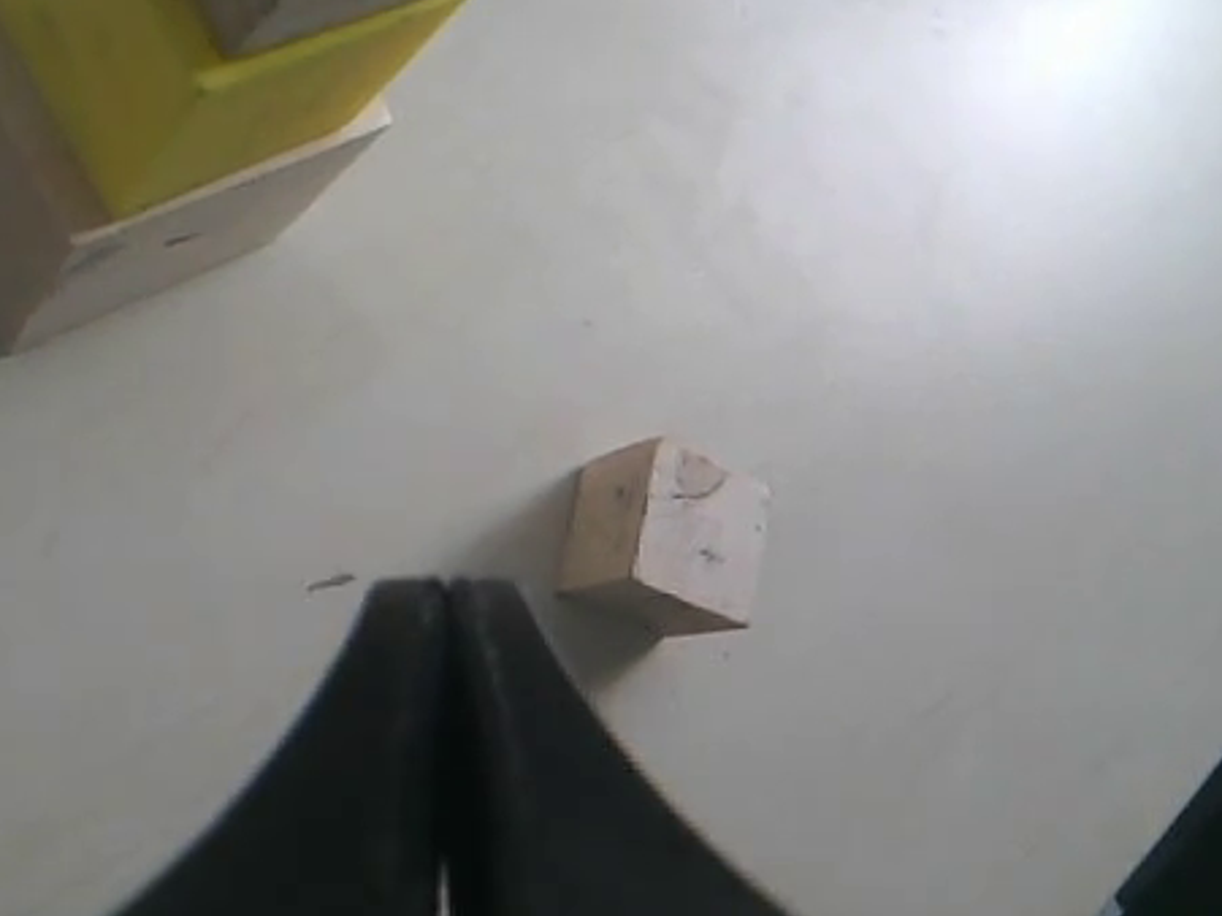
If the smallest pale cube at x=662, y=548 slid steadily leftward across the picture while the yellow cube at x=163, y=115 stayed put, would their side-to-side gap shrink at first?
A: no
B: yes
B

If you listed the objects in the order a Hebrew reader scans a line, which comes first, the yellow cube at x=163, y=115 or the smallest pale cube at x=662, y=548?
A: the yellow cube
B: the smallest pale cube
B

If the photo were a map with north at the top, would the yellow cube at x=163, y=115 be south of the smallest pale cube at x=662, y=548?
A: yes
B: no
B

